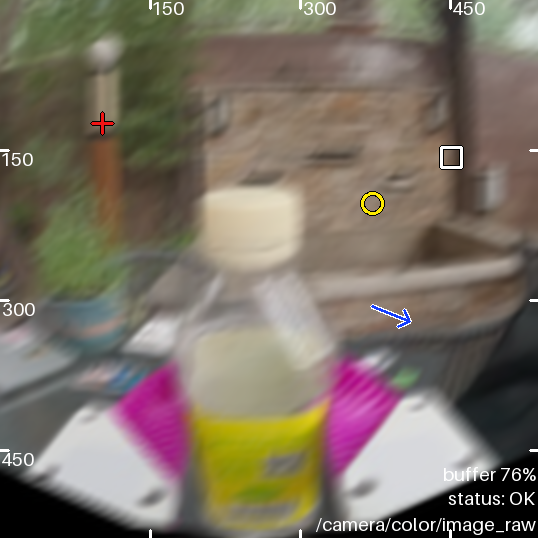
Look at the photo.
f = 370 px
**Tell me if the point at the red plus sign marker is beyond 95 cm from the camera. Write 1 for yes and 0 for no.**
1

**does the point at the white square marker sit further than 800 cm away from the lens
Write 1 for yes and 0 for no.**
0

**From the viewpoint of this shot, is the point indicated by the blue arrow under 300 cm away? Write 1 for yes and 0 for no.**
1

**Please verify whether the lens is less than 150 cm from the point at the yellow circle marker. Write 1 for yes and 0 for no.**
0

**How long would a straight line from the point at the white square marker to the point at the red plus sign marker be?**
320 cm

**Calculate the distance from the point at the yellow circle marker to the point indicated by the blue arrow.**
175 cm

